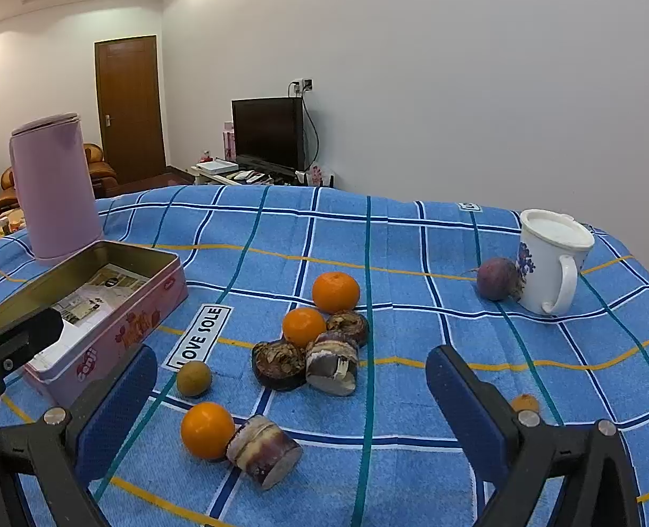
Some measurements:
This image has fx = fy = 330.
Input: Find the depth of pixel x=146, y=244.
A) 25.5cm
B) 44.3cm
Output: B)
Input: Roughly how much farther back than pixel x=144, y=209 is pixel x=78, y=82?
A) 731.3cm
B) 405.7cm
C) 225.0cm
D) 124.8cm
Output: C)
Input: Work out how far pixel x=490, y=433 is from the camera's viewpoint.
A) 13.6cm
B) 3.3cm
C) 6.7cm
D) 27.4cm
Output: C)
